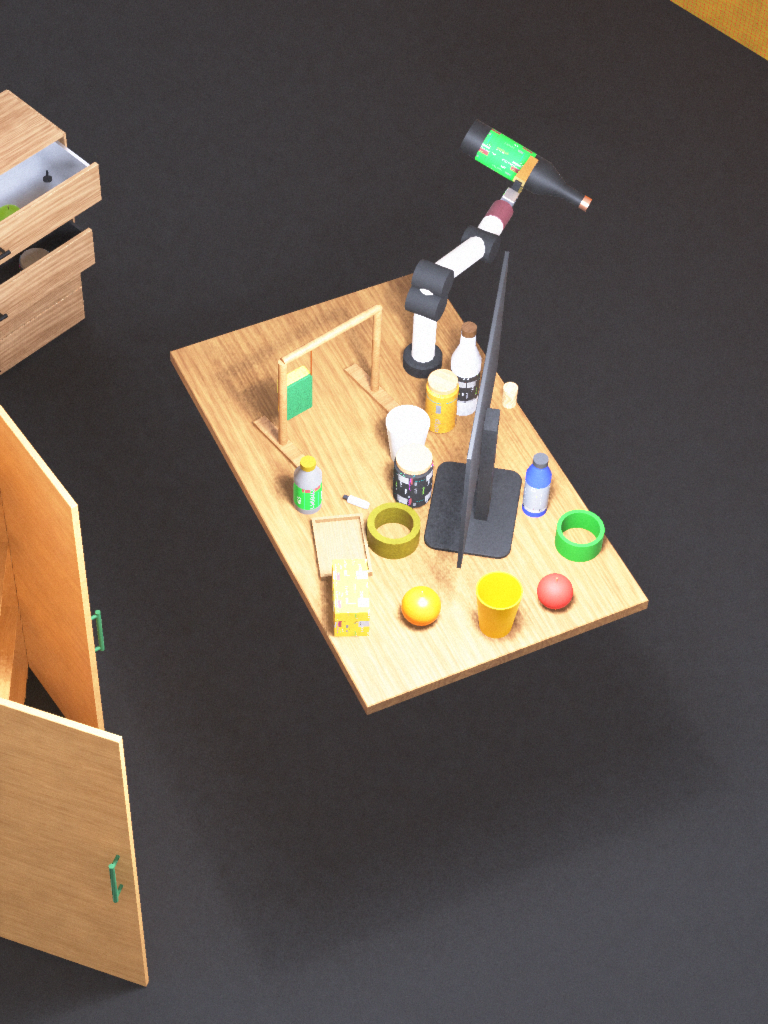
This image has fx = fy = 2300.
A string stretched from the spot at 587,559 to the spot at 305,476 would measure 2 ft.
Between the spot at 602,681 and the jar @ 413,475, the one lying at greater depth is the spot at 602,681.
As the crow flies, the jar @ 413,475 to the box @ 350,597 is 1 ft.
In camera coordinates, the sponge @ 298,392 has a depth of 15 ft.
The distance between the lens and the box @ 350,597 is 14 ft.
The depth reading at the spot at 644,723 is 17 ft.
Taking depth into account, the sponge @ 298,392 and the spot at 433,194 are 6 ft apart.
